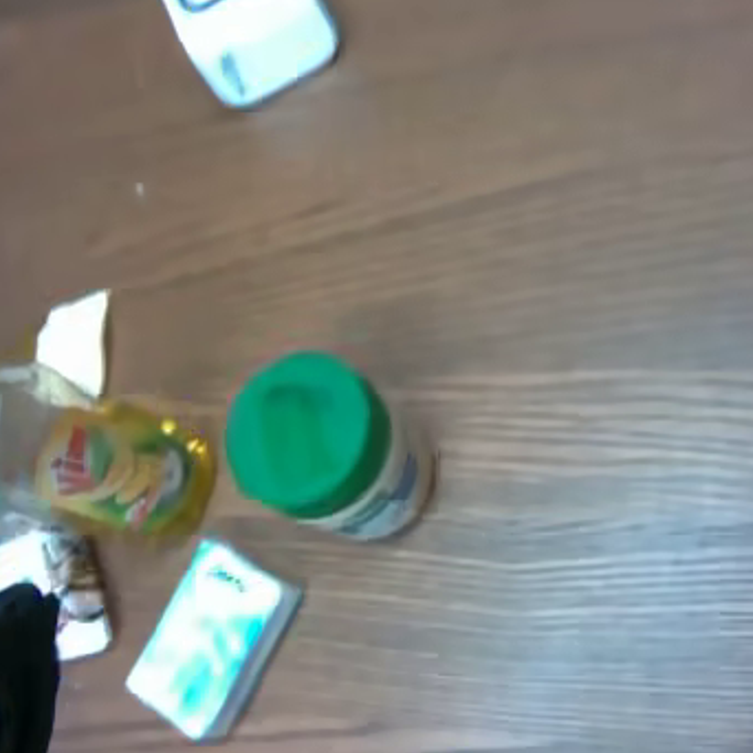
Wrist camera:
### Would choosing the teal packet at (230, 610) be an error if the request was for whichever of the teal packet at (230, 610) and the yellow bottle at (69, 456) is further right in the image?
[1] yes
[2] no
2

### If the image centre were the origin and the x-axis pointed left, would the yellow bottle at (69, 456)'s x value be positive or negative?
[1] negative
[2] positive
2

